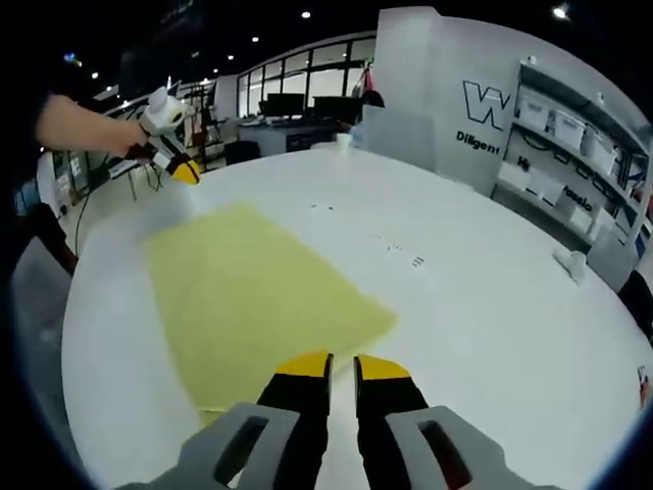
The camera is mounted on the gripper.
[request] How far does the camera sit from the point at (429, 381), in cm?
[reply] Close to 16.9 cm.
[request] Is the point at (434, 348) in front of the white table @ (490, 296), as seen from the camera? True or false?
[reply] True.
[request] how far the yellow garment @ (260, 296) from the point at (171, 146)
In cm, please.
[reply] They're about 32.3 cm apart.
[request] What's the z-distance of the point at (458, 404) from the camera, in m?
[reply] Approximately 0.145 m.
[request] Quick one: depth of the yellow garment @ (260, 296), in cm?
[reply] The depth is 23.2 cm.
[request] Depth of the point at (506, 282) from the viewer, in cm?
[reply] The depth is 28.9 cm.
